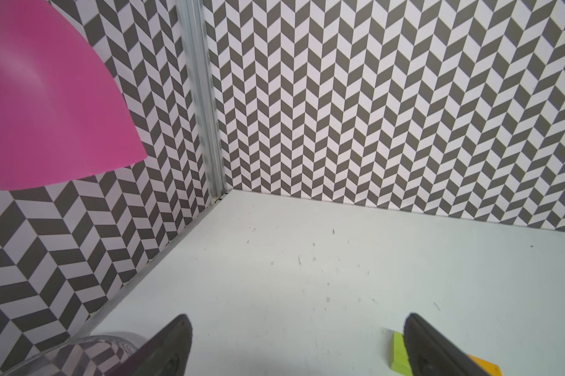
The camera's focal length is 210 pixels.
Up or down, and how much, to bring the fingers in line with the green block in the wrist camera picture (cm)? Round it.
Down 14 centimeters.
Relative to my fingertips, how far to the side is the green block (cm)? Round it.
Right 10 centimeters.
How much distance separates the camera from the green block (cm)? Round it.
Approximately 21 centimeters.
